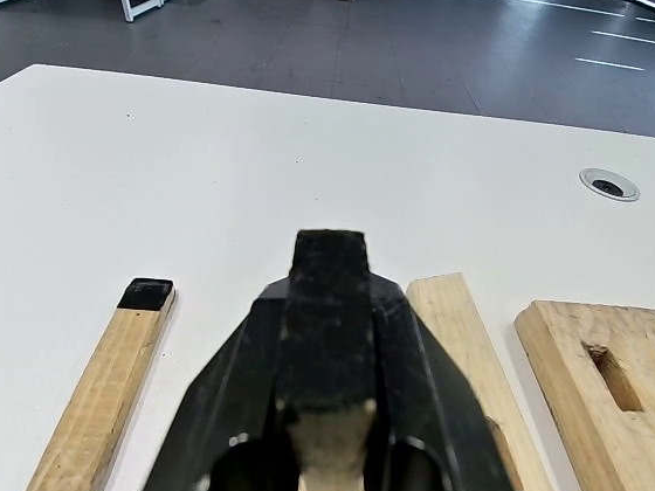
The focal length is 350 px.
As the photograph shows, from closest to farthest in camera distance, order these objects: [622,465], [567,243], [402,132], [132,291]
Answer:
[622,465] → [132,291] → [567,243] → [402,132]

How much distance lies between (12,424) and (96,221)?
150mm

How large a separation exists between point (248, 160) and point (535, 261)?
0.270 metres

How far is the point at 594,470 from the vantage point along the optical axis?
15.3cm

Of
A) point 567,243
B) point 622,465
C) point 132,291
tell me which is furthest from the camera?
point 567,243

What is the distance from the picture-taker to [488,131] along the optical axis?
0.438m

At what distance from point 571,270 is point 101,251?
34.9 centimetres

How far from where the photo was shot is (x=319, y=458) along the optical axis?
60 mm

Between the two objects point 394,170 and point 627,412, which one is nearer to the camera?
point 627,412

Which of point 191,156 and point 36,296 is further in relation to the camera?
point 191,156

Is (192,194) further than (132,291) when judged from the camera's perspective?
Yes

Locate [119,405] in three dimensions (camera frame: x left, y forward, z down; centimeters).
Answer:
(9.8, 16.8, 7.6)

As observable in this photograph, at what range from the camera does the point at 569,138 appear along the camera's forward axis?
1.440 ft

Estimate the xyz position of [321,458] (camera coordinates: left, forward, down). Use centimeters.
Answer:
(0.1, 6.0, 3.7)

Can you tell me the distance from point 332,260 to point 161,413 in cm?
15.7

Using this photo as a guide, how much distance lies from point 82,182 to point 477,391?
0.335 meters

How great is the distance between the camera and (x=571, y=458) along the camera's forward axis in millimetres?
166

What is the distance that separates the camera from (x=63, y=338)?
20.4cm

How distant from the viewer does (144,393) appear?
0.184 metres

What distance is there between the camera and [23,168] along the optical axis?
1.039ft

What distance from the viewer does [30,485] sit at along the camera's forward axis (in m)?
0.142

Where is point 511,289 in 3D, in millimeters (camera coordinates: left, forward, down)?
(-135, 252, 32)

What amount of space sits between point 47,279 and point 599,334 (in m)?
0.339
